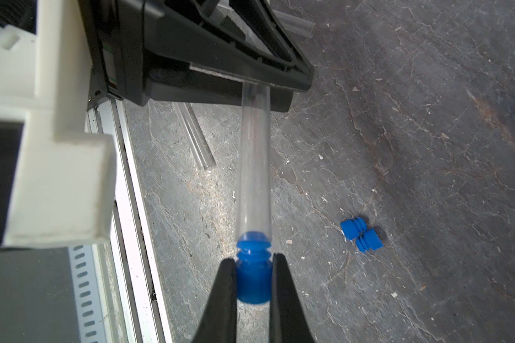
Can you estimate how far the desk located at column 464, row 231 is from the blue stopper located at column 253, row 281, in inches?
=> 9.0 in
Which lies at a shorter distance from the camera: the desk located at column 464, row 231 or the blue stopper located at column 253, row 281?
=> the blue stopper
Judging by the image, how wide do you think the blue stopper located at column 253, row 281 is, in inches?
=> 0.5 in
